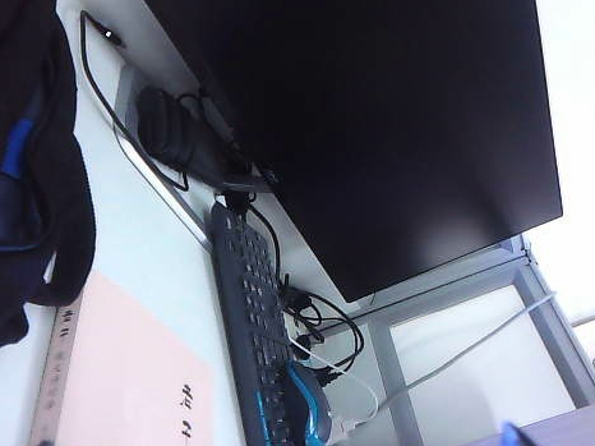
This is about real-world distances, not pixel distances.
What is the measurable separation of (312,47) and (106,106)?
0.633ft

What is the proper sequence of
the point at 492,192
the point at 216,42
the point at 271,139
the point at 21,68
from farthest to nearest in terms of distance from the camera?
the point at 492,192 → the point at 271,139 → the point at 216,42 → the point at 21,68

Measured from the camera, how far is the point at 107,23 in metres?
0.591

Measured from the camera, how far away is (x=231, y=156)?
71.0cm

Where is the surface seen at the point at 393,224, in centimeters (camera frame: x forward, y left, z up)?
(72.3, -12.2, -0.2)

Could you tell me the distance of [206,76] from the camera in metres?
0.559

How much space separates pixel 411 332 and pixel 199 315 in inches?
21.77

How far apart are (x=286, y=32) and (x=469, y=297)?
64.0 centimetres

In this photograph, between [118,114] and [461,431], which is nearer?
[118,114]

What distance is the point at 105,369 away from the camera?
0.361m

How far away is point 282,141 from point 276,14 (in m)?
0.140

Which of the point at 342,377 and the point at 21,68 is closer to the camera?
the point at 21,68

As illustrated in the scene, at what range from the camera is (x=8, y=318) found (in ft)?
0.774

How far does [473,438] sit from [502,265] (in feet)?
0.966

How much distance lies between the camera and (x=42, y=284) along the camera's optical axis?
0.333 metres

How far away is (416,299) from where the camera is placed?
102.9 cm

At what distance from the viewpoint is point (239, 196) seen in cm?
74.8

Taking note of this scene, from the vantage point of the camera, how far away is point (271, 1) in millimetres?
511

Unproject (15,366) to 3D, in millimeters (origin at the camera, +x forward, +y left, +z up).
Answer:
(323, 150, -76)

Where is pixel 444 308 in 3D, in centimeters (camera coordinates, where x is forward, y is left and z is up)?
(101.2, -26.1, -15.2)

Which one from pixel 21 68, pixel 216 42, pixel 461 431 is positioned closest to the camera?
pixel 21 68

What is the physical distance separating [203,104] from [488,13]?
0.313 metres

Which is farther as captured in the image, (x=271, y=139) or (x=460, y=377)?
(x=460, y=377)
